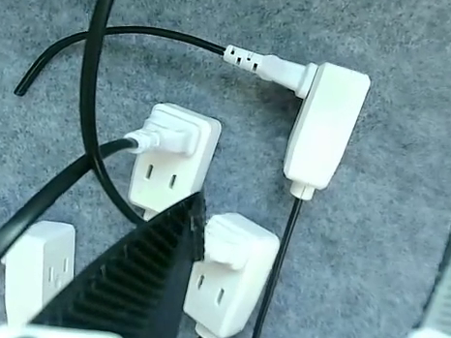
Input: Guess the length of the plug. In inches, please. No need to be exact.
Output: 2 inches.
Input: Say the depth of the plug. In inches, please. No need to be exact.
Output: 7 inches.
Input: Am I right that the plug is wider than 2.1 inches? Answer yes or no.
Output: No.
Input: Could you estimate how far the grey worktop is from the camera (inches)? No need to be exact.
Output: 7 inches.
